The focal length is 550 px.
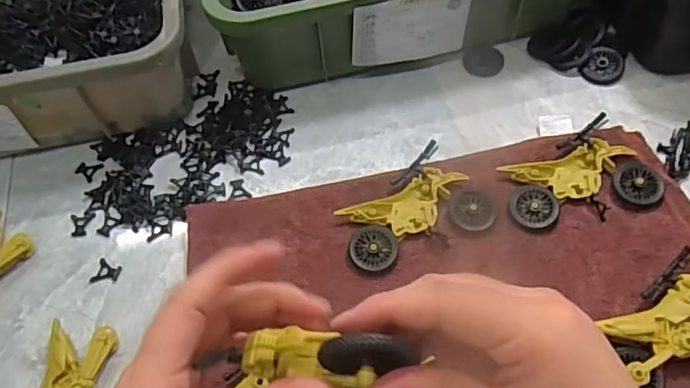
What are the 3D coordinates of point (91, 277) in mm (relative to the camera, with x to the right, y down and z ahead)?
(-200, 66, 435)

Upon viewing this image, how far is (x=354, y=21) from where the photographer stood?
1.530 ft

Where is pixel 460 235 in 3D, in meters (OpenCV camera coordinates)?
(0.089, 0.032, 0.424)

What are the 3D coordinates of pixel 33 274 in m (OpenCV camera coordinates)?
(-0.249, 0.065, 0.441)

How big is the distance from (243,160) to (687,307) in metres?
0.357

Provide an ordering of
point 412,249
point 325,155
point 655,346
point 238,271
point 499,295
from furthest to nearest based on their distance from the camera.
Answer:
1. point 325,155
2. point 412,249
3. point 655,346
4. point 238,271
5. point 499,295

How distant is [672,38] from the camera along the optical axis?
0.482 meters

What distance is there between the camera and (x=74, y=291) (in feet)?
1.412

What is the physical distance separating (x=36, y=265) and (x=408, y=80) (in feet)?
1.197

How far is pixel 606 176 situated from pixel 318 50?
0.866 ft

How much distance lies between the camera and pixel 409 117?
1.662 ft

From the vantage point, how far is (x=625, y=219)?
16.68 inches

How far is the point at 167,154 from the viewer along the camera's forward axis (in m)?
0.497

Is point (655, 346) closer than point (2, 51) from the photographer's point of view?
Yes

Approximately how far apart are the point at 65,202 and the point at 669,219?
0.495 m

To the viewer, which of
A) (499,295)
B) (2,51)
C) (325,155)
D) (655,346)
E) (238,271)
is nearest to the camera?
(499,295)

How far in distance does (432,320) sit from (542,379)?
0.040 meters

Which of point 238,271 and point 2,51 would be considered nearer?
point 238,271

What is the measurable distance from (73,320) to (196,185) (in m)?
0.141

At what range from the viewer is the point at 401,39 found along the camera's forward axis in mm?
498

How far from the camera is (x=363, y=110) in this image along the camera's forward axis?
0.516 meters

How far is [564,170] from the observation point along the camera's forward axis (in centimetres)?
44.3

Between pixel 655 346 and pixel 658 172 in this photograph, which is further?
pixel 658 172
